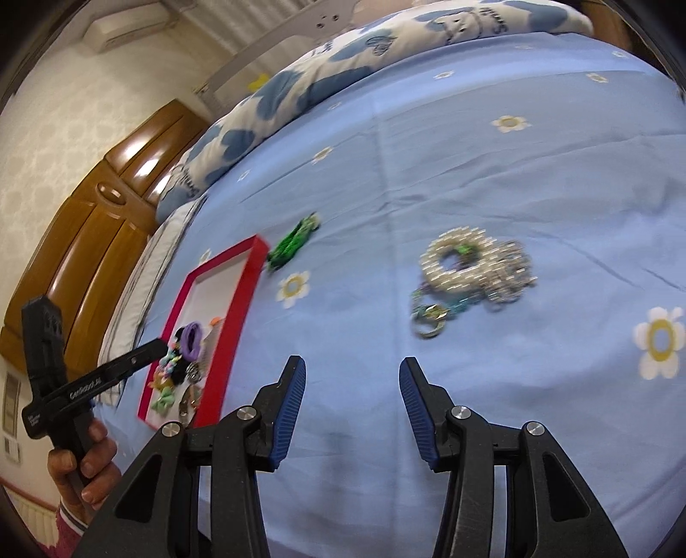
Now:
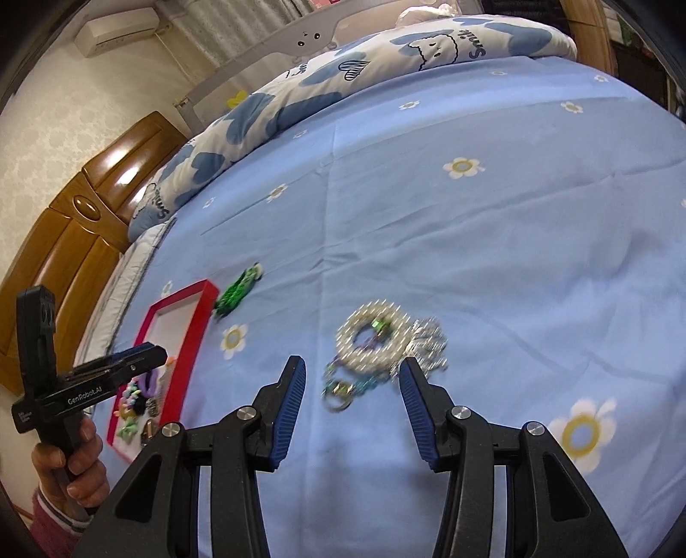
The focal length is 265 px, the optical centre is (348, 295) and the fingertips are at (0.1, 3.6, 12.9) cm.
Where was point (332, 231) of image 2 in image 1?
[393, 179]
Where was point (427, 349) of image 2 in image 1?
[517, 266]
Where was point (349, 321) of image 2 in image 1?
[431, 249]
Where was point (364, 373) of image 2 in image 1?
[457, 292]
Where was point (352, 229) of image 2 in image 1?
[413, 176]
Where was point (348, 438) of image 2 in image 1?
[445, 364]
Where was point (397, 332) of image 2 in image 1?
[485, 252]
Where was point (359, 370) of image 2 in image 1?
[452, 289]
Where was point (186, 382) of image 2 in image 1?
[236, 340]
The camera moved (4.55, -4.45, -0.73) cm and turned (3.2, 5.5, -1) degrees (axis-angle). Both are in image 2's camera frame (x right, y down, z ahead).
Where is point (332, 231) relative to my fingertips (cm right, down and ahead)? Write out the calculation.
Match in image 1: (393, 179)
Lens distortion: too large to triangulate
Estimated depth ≈ 30.6 cm
Right of the camera = (x - centre x) × depth / focal length = (332 - 348) × 30.6 / 265 = -1.8 cm
Down from the camera = (y - centre y) × depth / focal length = (231 - 295) × 30.6 / 265 = -7.4 cm
From the fingertips = (right, down, depth) - fingertips = (-1.8, -7.4, 30.6) - (0.1, 3.6, 12.9) = (-1.9, -11.0, 17.7) cm
Between the fingers? no
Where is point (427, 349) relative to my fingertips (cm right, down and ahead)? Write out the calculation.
Match in image 1: (517, 266)
Lens distortion: too large to triangulate
Estimated depth ≈ 16.9 cm
Right of the camera ≈ 5.3 cm
Down from the camera ≈ 3.6 cm
From the fingertips = (right, down, depth) - fingertips = (5.3, 3.6, 16.9) - (0.1, 3.6, 12.9) = (5.2, 0.0, 4.0) cm
Between the fingers? no
